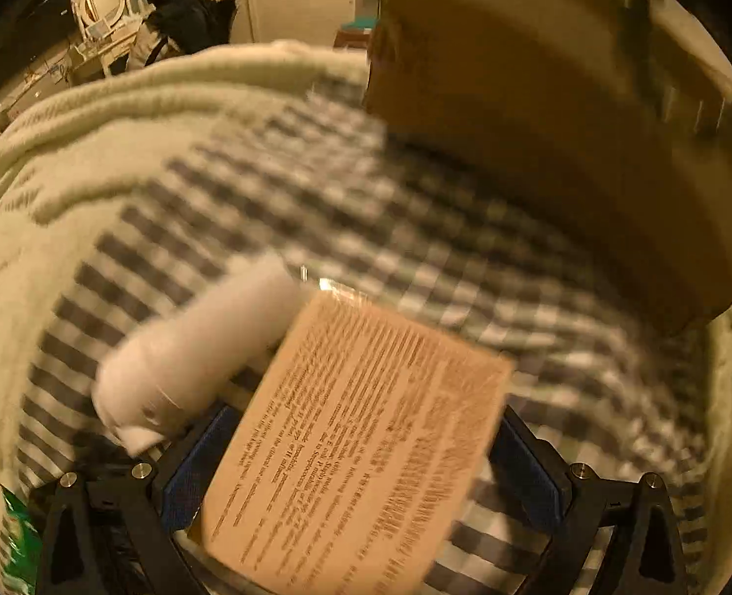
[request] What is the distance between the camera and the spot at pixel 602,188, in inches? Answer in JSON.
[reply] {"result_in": 4.4}
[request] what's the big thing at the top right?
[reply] A brown cardboard box
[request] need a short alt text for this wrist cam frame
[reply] Robot gripper over items on rumpled fabric
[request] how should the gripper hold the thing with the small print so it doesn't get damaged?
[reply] Grip opposite edges, light squeeze
